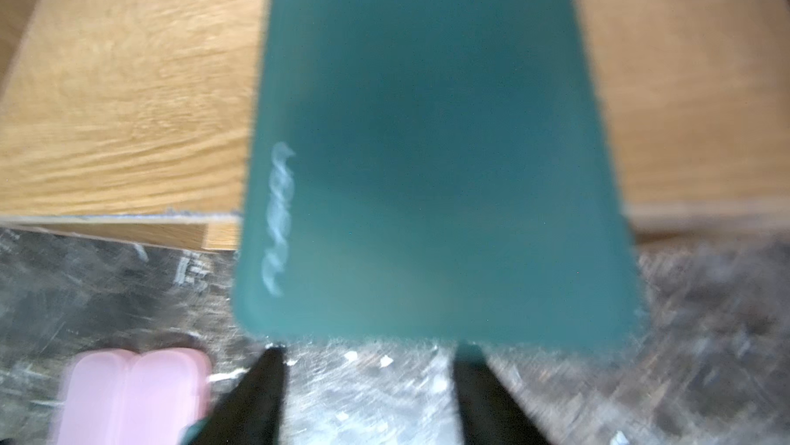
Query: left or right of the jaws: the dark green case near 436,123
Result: right
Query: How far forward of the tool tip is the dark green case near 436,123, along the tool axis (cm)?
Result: 0.5
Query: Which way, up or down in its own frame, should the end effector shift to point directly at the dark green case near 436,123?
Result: up
